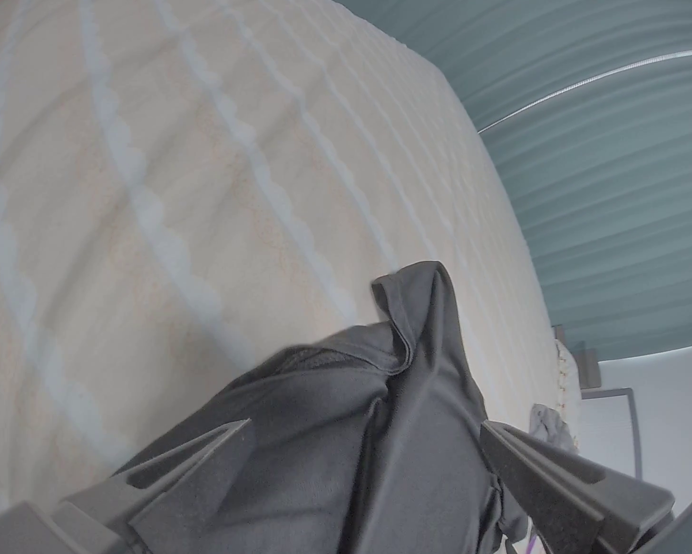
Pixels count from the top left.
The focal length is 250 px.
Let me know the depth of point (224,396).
The depth is 102 mm.
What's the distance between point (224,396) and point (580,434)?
1716 mm or so.
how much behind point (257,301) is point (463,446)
Around 77 mm deeper.
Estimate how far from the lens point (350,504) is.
Approximately 121 mm.
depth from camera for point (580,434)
Its depth is about 816 mm.
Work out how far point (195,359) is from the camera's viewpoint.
Maybe 106 mm.
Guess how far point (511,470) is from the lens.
That's 54 mm.
